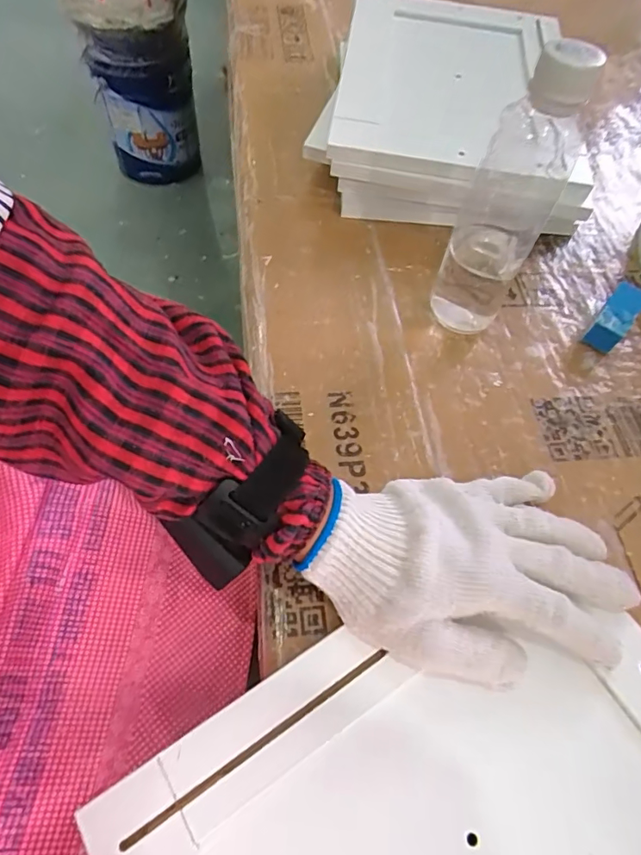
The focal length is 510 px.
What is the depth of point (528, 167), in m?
0.305
